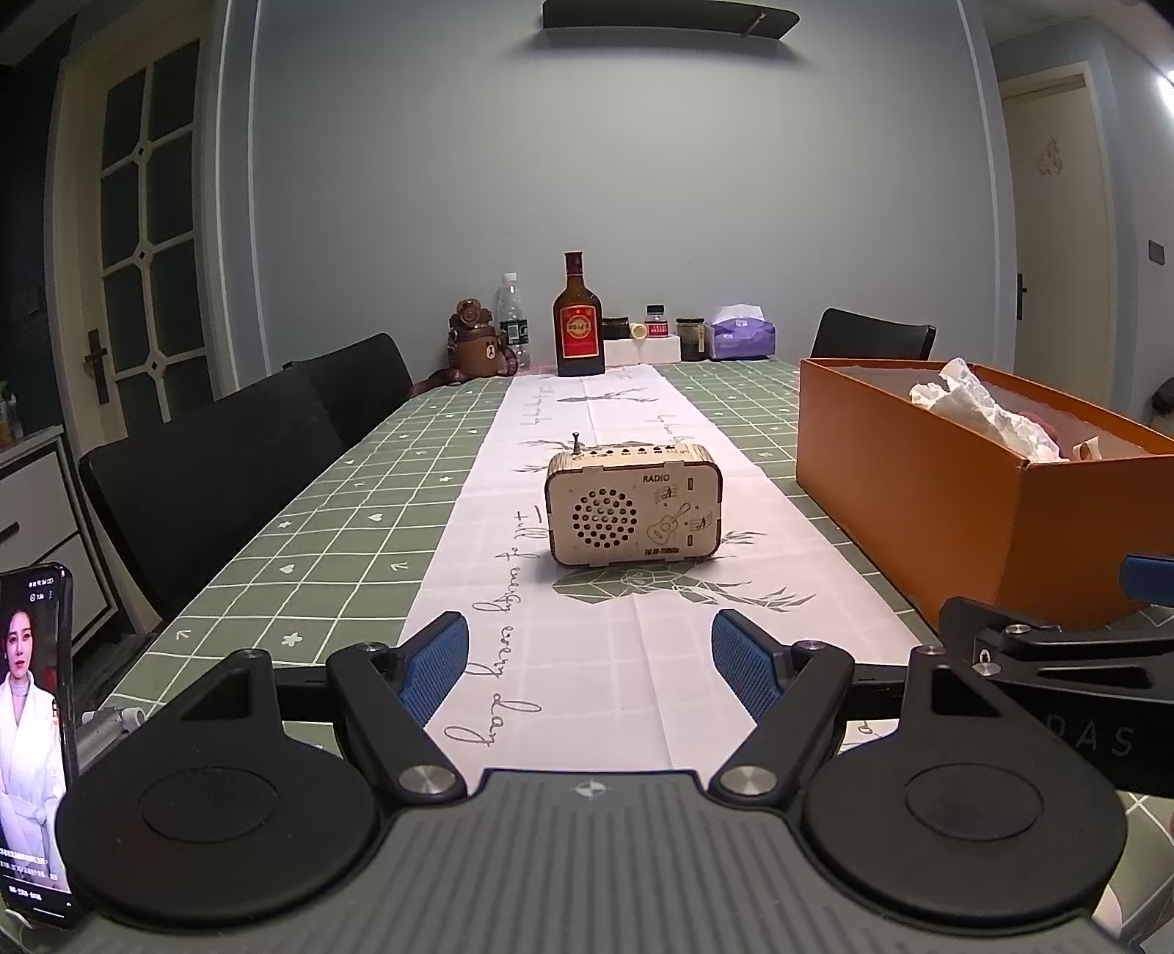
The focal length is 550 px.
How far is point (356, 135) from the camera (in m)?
1.030
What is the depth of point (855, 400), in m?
0.360
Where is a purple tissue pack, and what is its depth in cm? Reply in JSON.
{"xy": [739, 332], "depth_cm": 116.9}
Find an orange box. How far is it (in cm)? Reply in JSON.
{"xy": [952, 514], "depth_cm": 25.0}
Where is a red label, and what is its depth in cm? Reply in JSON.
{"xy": [577, 319], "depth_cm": 106.2}
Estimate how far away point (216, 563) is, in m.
0.409
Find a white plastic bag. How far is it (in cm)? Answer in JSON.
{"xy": [963, 398], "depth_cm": 24.4}
